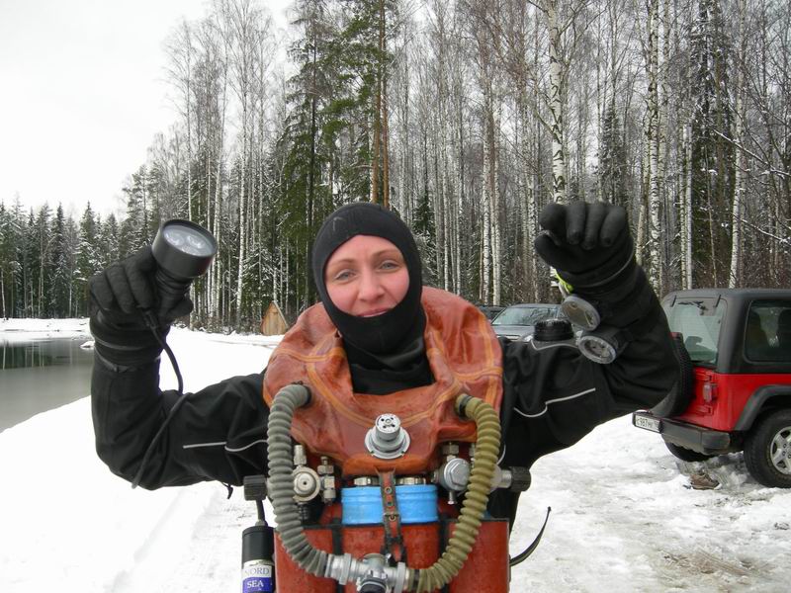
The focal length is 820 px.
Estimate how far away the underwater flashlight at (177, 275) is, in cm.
113.0
